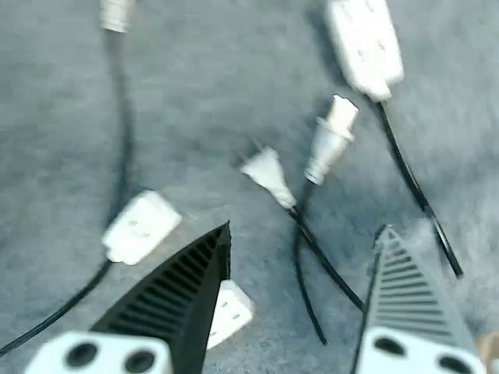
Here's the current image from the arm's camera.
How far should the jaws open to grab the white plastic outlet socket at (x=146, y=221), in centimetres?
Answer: approx. 4 cm
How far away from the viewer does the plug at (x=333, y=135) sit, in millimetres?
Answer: approx. 234 mm
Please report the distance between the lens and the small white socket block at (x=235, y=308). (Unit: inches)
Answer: approx. 10 in
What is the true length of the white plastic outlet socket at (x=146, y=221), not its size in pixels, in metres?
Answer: approx. 0.06 m
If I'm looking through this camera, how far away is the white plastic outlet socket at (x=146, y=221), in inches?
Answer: approx. 10 in
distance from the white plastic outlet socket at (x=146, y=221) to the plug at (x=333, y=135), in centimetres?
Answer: approx. 14 cm
